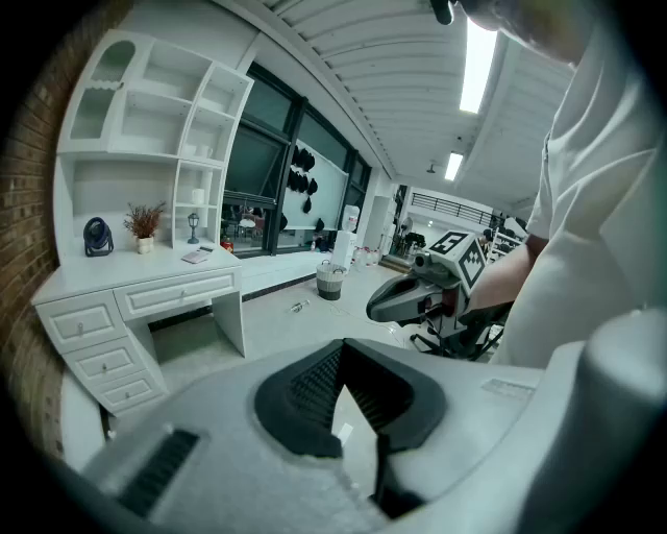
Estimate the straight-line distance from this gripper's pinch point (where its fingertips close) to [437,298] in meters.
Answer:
0.16

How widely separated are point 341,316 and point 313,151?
2.43 meters

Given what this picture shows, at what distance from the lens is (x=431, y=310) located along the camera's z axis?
0.22 metres

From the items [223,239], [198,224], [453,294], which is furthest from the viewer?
[223,239]

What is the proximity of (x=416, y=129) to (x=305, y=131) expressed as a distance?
184.9 centimetres

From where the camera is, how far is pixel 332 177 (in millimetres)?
2764

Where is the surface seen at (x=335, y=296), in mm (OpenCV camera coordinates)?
(-26, 432, 2128)

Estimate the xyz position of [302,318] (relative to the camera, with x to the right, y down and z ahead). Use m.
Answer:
(-0.366, 0.572, 1.611)

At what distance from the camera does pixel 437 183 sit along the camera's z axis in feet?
12.84

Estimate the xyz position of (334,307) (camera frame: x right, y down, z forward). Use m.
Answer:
(-0.037, 0.534, 1.958)

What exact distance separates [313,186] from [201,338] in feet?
7.95

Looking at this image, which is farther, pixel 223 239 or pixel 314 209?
pixel 314 209

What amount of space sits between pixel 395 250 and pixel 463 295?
18.207 feet

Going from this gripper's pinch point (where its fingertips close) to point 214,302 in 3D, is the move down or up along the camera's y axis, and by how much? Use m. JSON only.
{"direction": "down", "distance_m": 0.276}

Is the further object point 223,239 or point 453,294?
point 223,239

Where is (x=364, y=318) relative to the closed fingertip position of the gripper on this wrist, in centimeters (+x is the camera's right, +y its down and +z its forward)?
(32.9, 60.7, 176.0)

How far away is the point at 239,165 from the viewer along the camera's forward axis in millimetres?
1420

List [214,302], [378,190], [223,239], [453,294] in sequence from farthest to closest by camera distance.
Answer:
[378,190] > [223,239] > [214,302] > [453,294]

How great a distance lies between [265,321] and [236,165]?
1715 millimetres

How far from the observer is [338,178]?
114.29 inches

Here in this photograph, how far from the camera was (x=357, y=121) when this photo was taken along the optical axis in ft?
6.79

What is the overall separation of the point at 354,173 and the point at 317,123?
1.50 meters

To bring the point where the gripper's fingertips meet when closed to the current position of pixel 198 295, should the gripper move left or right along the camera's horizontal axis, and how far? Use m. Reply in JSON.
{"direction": "left", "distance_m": 0.659}

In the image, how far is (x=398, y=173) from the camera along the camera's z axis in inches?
170.11

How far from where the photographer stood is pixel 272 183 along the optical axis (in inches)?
71.51

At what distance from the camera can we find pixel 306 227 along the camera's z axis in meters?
2.65

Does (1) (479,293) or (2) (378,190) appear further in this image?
(2) (378,190)
